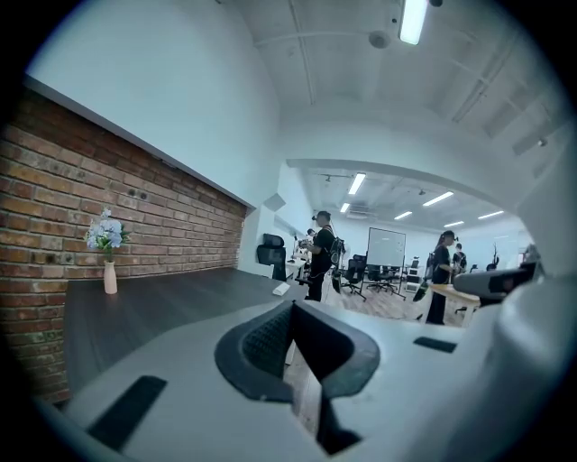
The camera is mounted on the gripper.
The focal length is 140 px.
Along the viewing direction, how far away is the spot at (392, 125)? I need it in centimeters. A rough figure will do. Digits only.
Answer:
133
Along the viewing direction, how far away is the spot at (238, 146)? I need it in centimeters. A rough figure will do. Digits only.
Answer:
103
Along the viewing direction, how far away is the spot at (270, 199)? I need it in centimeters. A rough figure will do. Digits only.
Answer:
154
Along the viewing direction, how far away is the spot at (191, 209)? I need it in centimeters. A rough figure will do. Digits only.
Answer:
85
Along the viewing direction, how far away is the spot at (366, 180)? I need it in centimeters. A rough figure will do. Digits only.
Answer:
355
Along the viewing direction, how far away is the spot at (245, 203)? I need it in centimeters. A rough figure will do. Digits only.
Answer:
135
